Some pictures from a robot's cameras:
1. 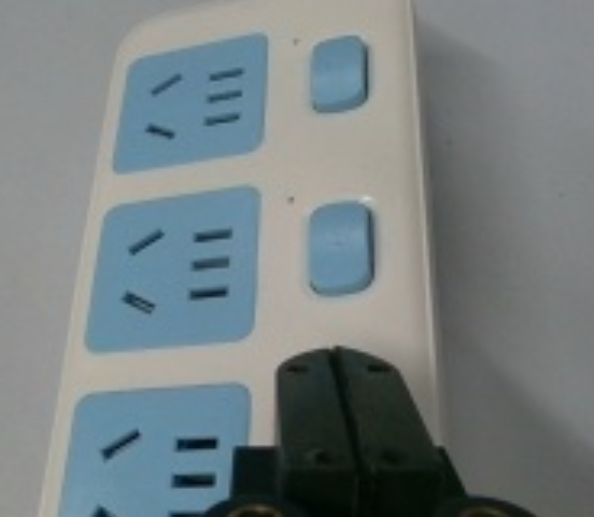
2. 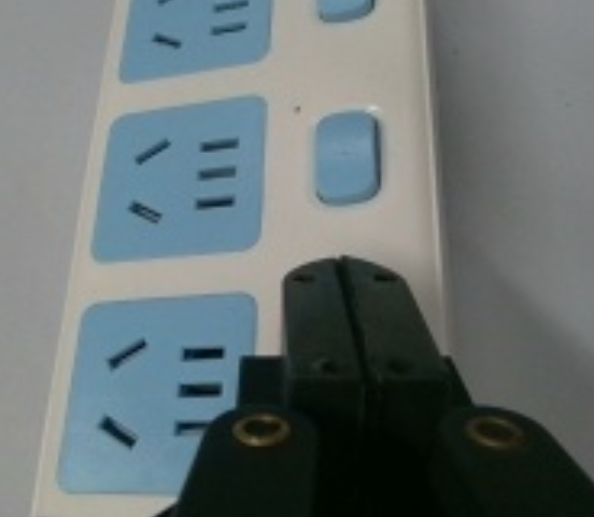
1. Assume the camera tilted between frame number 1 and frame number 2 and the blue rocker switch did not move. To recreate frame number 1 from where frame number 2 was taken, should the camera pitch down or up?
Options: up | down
up
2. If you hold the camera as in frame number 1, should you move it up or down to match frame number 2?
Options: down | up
down
